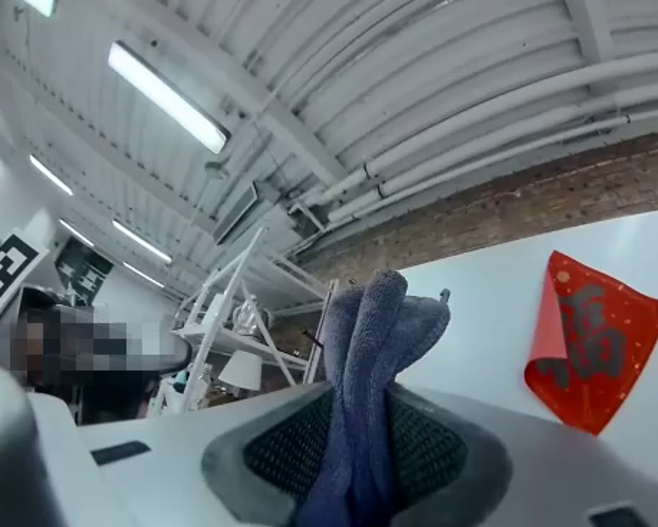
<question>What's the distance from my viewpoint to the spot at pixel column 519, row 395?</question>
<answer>Around 13.9 cm.</answer>
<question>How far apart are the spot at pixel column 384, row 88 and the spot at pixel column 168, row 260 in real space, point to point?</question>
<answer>About 395.5 cm apart.</answer>
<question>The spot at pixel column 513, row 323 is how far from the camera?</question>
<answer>The spot at pixel column 513, row 323 sits about 18.0 cm away.</answer>
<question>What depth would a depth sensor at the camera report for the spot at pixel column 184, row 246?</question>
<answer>Somewhere near 369.1 cm.</answer>
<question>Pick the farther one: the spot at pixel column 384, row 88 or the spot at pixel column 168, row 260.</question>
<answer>Farther: the spot at pixel column 168, row 260</answer>
